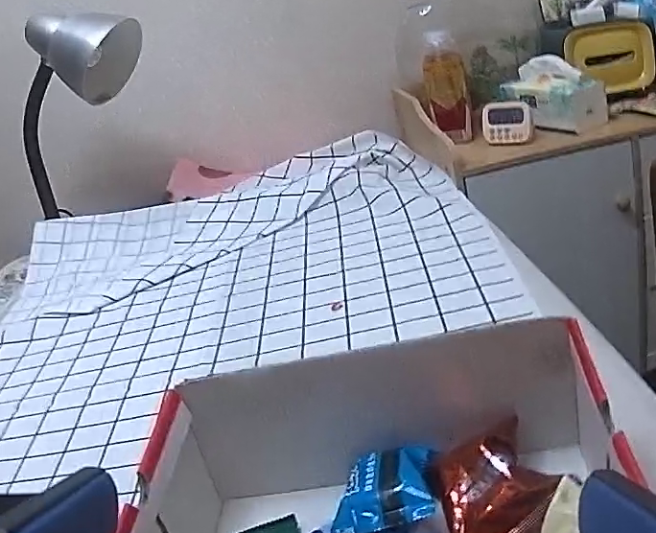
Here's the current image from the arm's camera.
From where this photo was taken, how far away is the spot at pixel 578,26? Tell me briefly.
From the lens, the spot at pixel 578,26 is about 1161 mm away.
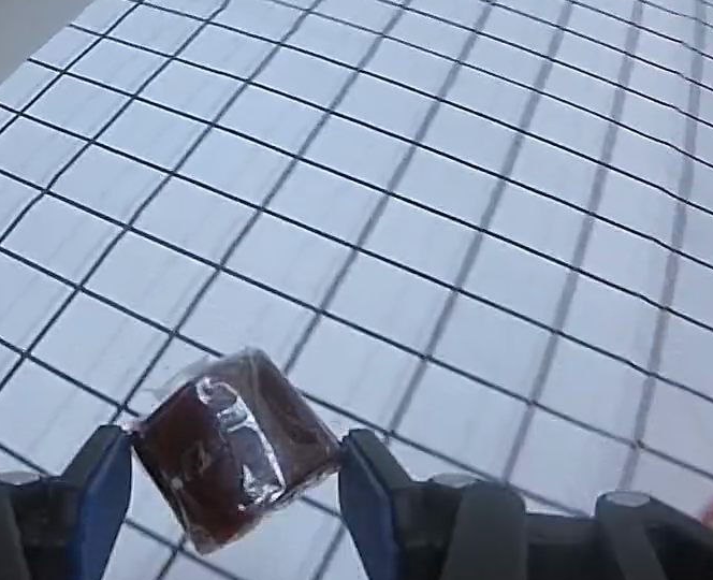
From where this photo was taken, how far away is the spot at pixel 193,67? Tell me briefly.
From the lens, the spot at pixel 193,67 is about 425 mm away.
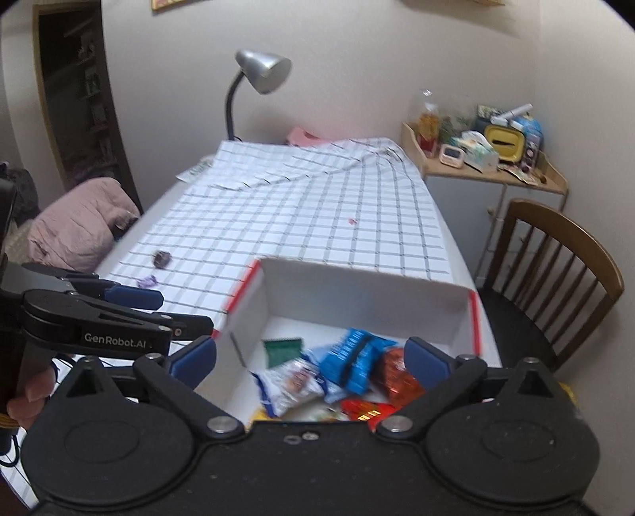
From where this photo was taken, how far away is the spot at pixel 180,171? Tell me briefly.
From the lens, the spot at pixel 180,171 is about 1227 mm away.
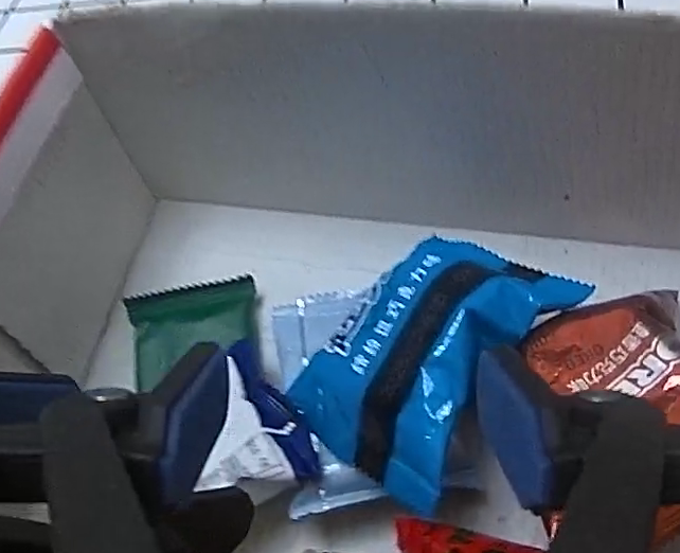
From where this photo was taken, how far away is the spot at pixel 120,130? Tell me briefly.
From the lens, the spot at pixel 120,130 is about 313 mm away.
